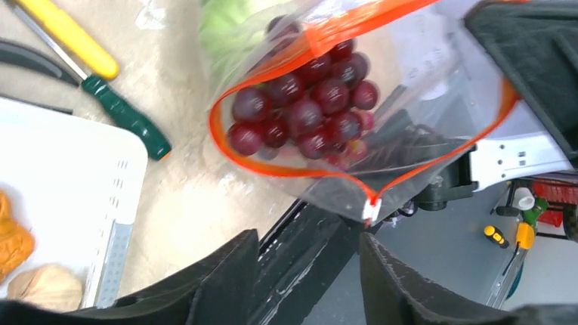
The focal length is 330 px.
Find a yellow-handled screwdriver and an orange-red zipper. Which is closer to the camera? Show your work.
Yellow-handled screwdriver: pixel (72, 38), depth ~ 26.1 cm
Orange-red zipper: pixel (255, 165), depth ~ 21.9 cm
Comparison: 21.9 < 26.1
Answer: orange-red zipper
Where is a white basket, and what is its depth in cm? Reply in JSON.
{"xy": [75, 174], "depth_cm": 27.7}
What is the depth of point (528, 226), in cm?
78.4
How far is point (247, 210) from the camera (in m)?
0.380
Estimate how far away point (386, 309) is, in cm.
8.1
